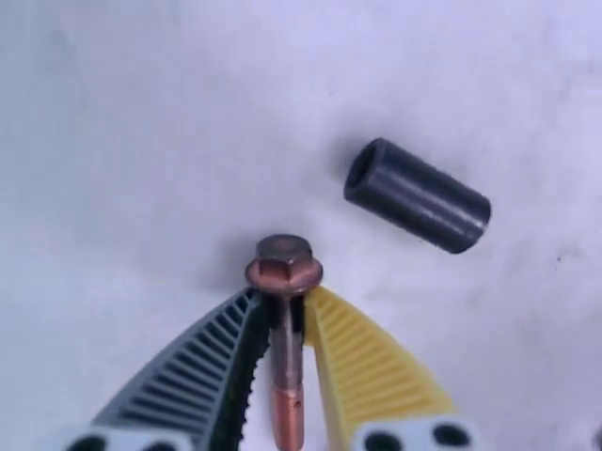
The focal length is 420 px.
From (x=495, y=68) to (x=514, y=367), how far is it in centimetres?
9.8

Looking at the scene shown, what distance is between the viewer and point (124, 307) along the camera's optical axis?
0.430 feet

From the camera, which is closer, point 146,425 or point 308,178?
point 146,425

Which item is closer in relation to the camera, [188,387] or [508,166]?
[188,387]

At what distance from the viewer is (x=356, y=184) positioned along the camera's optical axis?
0.380 ft

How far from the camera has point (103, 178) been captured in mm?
119

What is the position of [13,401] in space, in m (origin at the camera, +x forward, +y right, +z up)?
(0.137, -0.094, -0.056)

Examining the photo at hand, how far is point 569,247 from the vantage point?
13.6cm

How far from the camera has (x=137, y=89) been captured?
0.11 metres

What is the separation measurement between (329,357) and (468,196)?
0.06 meters

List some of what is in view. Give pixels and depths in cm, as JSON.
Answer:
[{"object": "loose black sleeve", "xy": [416, 196], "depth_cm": 11.1}, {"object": "copper bolt", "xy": [284, 266], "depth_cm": 11.1}]

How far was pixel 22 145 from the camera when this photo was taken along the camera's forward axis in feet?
0.37

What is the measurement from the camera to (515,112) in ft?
0.40

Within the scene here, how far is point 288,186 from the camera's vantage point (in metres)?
0.12

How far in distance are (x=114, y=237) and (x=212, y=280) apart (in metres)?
0.03

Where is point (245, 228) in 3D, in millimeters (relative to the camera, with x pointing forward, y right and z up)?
(126, -17, 0)

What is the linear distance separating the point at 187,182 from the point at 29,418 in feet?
0.32
